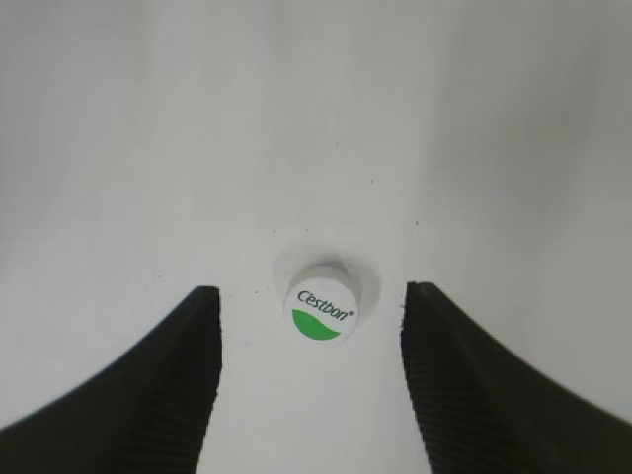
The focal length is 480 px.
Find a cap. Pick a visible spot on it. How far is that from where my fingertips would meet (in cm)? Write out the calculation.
Where the fingertips would meet: at (313, 320), depth ~ 12.1 cm
Cap: at (322, 312), depth ~ 15.6 cm
Ahead = object depth - fingertip depth = 15.6 - 12.1 = 3.5 cm
Right of the fingertips ~ 0.2 cm
Down from the fingertips ~ 0.5 cm
Straight-line distance = sqrt(ahead**2 + right**2 + down**2) = sqrt(3.5**2 + 0.2**2 + 0.5**2) = 3.5 cm
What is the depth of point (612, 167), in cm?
17.9
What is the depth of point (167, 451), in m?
0.08
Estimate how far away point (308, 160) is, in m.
0.19
